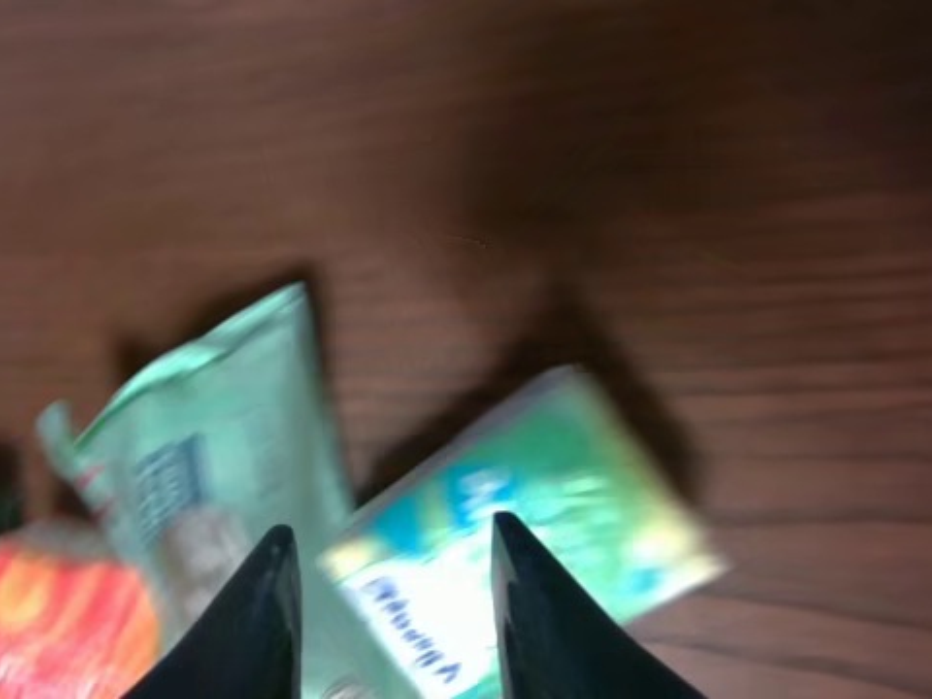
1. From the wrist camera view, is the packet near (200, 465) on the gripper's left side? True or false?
true
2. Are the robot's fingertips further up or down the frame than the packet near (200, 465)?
down
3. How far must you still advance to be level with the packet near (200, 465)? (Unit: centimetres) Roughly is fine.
around 5 centimetres
